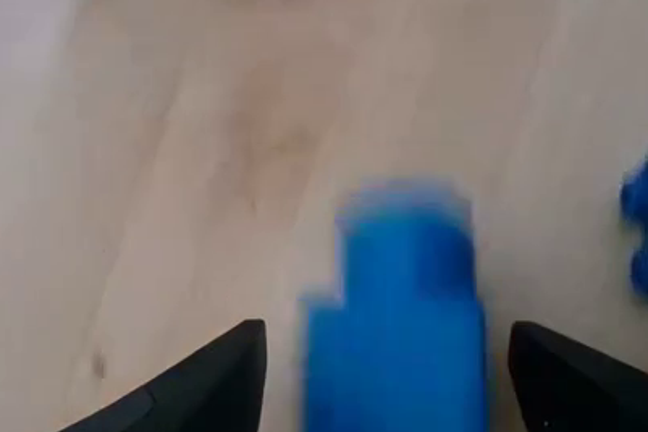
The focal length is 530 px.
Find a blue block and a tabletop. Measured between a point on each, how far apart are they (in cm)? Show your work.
Blue block: pixel (395, 371), depth ≈ 9.5 cm
Tabletop: pixel (62, 159), depth ≈ 15.6 cm
Offset across the image ≈ 10.6 cm
Depth offset = 15.6 - 9.5 = 6.1 cm
Distance = sqrt(offset across the image^2 + depth offset^2) = sqrt(10.6^2 + 6.1^2) = 12.2 cm
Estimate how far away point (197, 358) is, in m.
0.085
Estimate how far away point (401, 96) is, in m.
0.137
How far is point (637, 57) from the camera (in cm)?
12.6
